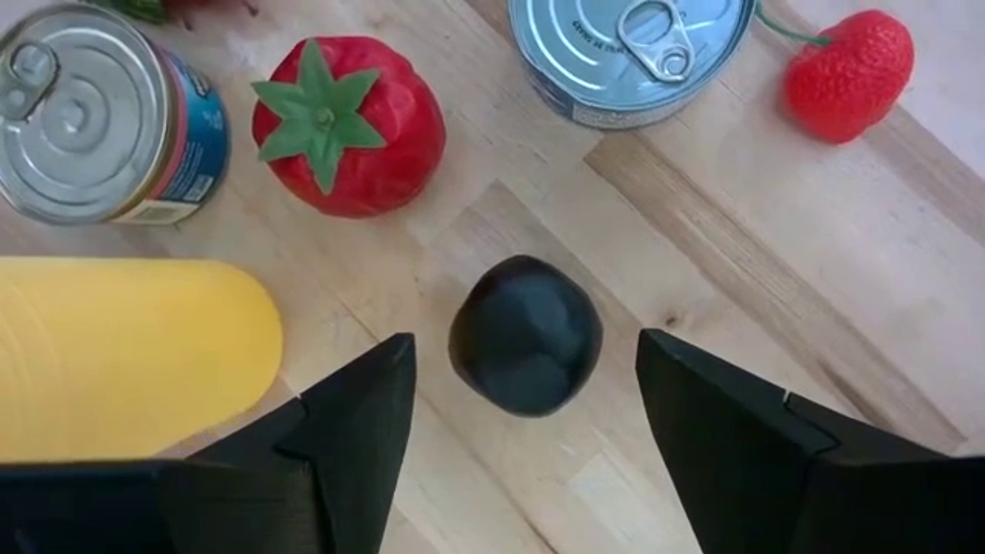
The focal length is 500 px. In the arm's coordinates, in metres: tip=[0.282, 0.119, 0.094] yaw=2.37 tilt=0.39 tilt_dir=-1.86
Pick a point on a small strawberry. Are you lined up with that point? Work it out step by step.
Small strawberry: pixel (850, 77)
Spot straight below the gripper: (553, 328)
Offset right in the image ~ 0.098 m
Offset up in the image ~ 0.084 m
Image right, in the arm's axes = (cos(yaw), sin(yaw)) = (cos(2.37), sin(2.37)) = (-0.717, 0.697)
Image up, in the arm's axes = (-sin(yaw), cos(yaw)) = (-0.697, -0.717)
Move = offset right * image right + offset up * image up = 0.098 * (-0.717, 0.697) + 0.084 * (-0.697, -0.717) = (-0.129, 0.008) m
New position = tip + move = (0.282, 0.119) + (-0.129, 0.008) = (0.153, 0.127) m
Length of the move = sqrt((-0.129)**2 + 0.008**2) = 0.129 m
Lined up (within 0.02 m)? 0.129 >= 0.02, so no
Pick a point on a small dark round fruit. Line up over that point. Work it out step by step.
Small dark round fruit: pixel (525, 334)
Spot straight below the gripper: (553, 328)
Offset right in the image ~ -0.009 m
Offset up in the image ~ -0.002 m
Image right, in the arm's axes = (cos(yaw), sin(yaw)) = (cos(2.37), sin(2.37)) = (-0.717, 0.697)
Image up, in the arm's axes = (-sin(yaw), cos(yaw)) = (-0.697, -0.717)
Move = offset right * image right + offset up * image up = -0.009 * (-0.717, 0.697) + (-0.002) * (-0.697, -0.717) = (0.008, -0.005) m
New position = tip + move = (0.282, 0.119) + (0.008, -0.005) = (0.290, 0.114) m
Length of the move = sqrt(0.008**2 + (-0.005)**2) = 0.009 m
Already lined up (within 0.02 m)? 0.009 < 0.02, so yes
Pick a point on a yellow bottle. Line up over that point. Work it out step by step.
Yellow bottle: pixel (131, 347)
Spot straight below the gripper: (553, 328)
Offset right in the image ~ -0.119 m
Offset up in the image ~ -0.004 m
Image right, in the arm's axes = (cos(yaw), sin(yaw)) = (cos(2.37), sin(2.37)) = (-0.717, 0.697)
Image up, in the arm's axes = (-sin(yaw), cos(yaw)) = (-0.697, -0.717)
Move = offset right * image right + offset up * image up = -0.119 * (-0.717, 0.697) + (-0.004) * (-0.697, -0.717) = (0.088, -0.080) m
New position = tip + move = (0.282, 0.119) + (0.088, -0.080) = (0.370, 0.039) m
Length of the move = sqrt(0.088**2 + (-0.080)**2) = 0.119 m
Already lined up (within 0.02 m)? 0.119 >= 0.02, so no
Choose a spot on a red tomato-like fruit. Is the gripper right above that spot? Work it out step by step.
Red tomato-like fruit: pixel (347, 125)
Spot straight below the gripper: (553, 328)
Offset right in the image ~ -0.066 m
Offset up in the image ~ 0.065 m
Image right, in the arm's axes = (cos(yaw), sin(yaw)) = (cos(2.37), sin(2.37)) = (-0.717, 0.697)
Image up, in the arm's axes = (-sin(yaw), cos(yaw)) = (-0.697, -0.717)
Move = offset right * image right + offset up * image up = -0.066 * (-0.717, 0.697) + 0.065 * (-0.697, -0.717) = (0.002, -0.093) m
New position = tip + move = (0.282, 0.119) + (0.002, -0.093) = (0.284, 0.026) m
Length of the move = sqrt(0.002**2 + (-0.093)**2) = 0.093 m
Lined up (within 0.02 m)? 0.093 >= 0.02, so no
